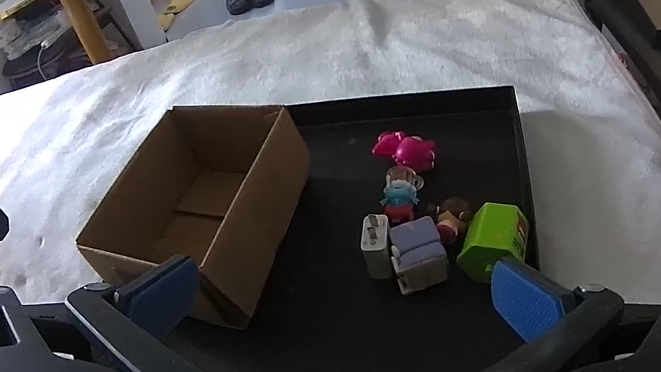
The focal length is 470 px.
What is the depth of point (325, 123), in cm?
55.4
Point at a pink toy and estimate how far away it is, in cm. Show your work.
Location: (409, 150)
Edges: (377, 140), (434, 160)
Size in pixels = √((434 - 377)² + (160 - 140)²) = 60 px
Physical size ≈ 6.2 cm
Distance from the camera = focal length · physical size / size in pixels = 470 · 6.2 / 60 = 48.6 cm
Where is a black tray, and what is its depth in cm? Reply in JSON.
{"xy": [325, 325], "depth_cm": 35.8}
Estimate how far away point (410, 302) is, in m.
0.356
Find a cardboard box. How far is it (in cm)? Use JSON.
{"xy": [214, 181], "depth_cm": 50.6}
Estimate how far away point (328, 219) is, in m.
0.447
